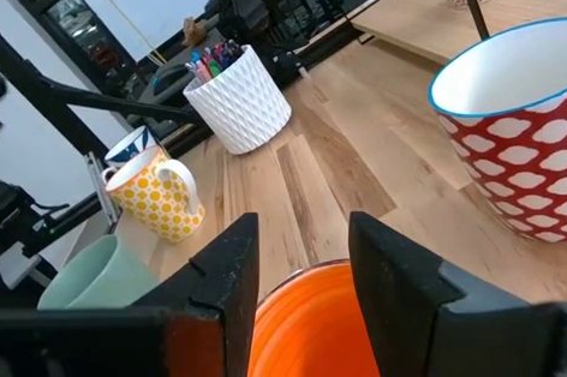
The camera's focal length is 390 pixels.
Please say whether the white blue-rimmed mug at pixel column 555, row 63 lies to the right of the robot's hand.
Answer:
Yes.
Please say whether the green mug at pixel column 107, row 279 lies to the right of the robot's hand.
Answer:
No.
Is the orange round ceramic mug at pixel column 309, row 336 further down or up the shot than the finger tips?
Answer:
Down.
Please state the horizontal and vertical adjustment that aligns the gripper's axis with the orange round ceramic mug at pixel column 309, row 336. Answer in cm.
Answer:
Right by 0.7cm and down by 8.3cm.
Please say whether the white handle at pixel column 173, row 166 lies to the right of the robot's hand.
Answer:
No.
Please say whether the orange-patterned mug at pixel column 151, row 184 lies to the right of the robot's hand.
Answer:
No.
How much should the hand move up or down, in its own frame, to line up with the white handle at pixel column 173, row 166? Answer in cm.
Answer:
Down by 10.7cm.
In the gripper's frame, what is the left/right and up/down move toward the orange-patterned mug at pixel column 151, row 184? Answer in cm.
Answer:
Left by 14.9cm and down by 12.6cm.
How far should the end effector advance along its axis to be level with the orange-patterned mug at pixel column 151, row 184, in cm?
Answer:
31.7cm.
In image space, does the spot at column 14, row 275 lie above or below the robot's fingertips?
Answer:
Below.
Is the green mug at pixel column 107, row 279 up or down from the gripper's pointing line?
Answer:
Down.
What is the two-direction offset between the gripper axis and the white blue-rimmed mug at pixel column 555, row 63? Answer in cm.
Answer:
Right by 14.4cm and up by 3.3cm.
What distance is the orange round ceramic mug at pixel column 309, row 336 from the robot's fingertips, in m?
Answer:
0.094m.
